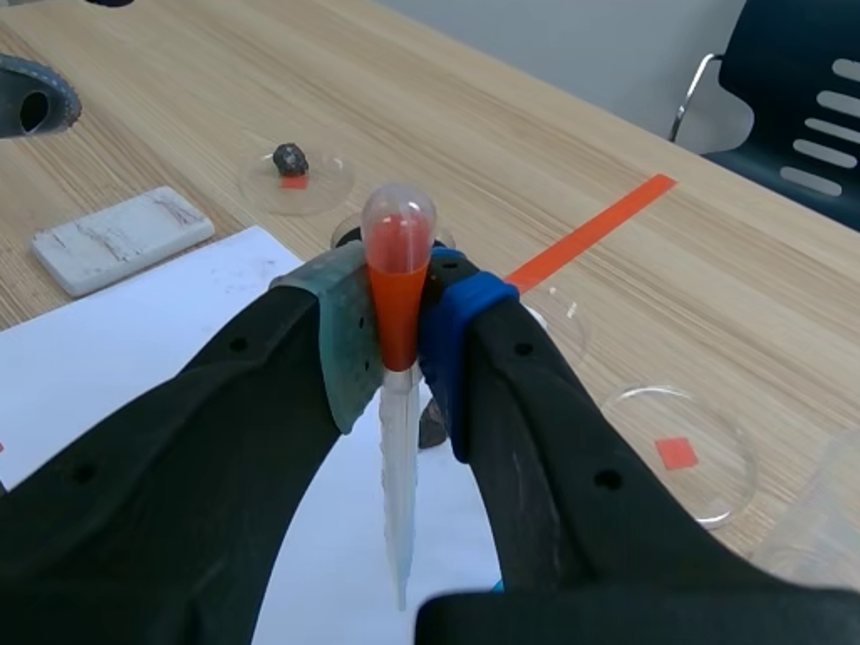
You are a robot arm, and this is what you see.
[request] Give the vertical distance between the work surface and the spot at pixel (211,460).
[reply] 246 millimetres.
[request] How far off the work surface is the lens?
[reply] 314 millimetres.
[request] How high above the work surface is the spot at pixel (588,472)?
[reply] 257 millimetres.
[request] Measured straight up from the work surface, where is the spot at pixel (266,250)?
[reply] 0 millimetres.
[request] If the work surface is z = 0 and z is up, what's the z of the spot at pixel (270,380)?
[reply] 244 millimetres.
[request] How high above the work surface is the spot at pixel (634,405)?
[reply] 0 millimetres.
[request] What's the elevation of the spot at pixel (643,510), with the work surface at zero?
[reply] 259 millimetres.
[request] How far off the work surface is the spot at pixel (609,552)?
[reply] 260 millimetres.
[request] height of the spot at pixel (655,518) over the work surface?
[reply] 259 millimetres.
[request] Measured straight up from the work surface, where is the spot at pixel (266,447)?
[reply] 237 millimetres.
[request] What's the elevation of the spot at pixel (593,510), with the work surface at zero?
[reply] 258 millimetres.
